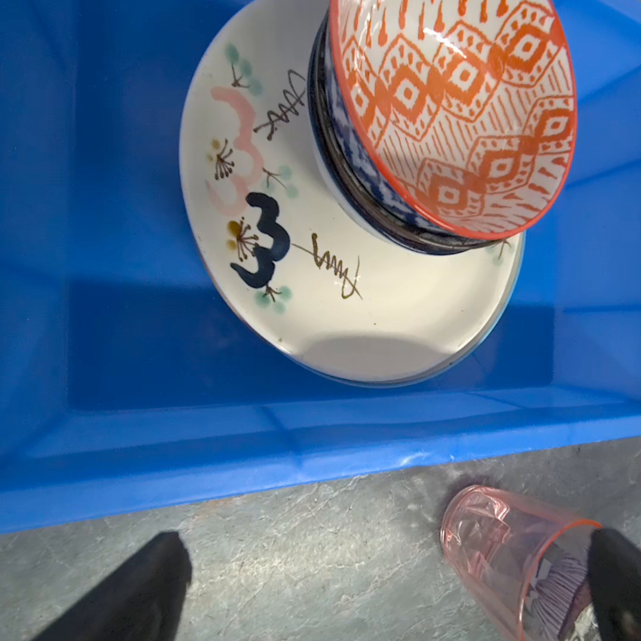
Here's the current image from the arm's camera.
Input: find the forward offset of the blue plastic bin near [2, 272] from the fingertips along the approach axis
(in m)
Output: About 0.067 m along the axis.
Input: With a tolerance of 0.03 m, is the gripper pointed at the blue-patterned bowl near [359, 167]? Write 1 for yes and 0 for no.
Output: 0
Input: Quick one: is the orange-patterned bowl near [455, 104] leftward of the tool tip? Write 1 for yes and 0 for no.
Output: 0
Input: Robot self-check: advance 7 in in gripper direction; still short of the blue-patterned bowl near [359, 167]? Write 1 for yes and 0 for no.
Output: 0
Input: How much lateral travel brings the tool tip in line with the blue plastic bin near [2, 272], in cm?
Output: 12.3 cm to the left, roughly.
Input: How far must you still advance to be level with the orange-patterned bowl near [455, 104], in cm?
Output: About 16.6 cm.
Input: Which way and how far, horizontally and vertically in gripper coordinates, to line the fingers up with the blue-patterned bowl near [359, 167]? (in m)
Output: In the gripper's frame, pointing the fingers straight at the blue-patterned bowl near [359, 167] calls for a shift of 0.005 m to the left and 0.070 m up.
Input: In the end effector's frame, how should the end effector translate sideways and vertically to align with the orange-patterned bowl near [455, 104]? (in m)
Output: Go 0.042 m to the right and 0.090 m up.
